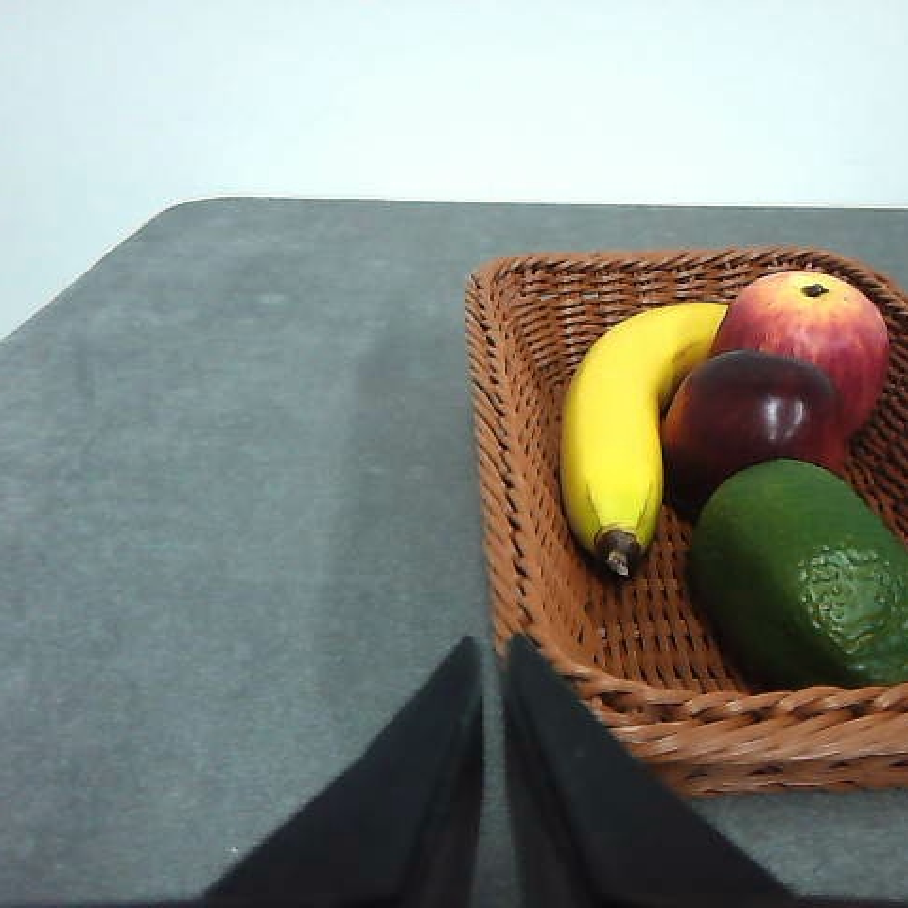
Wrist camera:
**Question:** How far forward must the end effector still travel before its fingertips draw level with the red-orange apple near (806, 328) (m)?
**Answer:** Roughly 0.23 m ahead of the tips.

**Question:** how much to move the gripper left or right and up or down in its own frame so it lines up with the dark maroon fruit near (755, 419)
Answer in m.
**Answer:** It's 0.09 m right and 0.02 m down.

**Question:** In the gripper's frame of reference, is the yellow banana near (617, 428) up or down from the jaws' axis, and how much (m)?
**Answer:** The up/down move of the end effector in its own frame that lines it up with the yellow banana near (617, 428) is 0.03 m down.

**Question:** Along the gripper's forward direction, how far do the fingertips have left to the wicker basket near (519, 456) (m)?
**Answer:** 0.16 m along the approach axis.

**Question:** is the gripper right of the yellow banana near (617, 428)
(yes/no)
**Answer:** No.

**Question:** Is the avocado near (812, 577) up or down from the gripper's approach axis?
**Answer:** In the tool frame, the vertical direction toward the avocado near (812, 577) is down.

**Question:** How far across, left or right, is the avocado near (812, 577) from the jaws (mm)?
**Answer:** Close to 87 mm right.

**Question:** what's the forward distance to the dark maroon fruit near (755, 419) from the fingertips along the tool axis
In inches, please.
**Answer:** Around 7 in forward.

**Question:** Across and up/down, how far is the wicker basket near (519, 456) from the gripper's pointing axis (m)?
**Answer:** The gripper should go 0.01 m right and 0.03 m down.

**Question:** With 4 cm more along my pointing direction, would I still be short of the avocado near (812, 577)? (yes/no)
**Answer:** Yes.

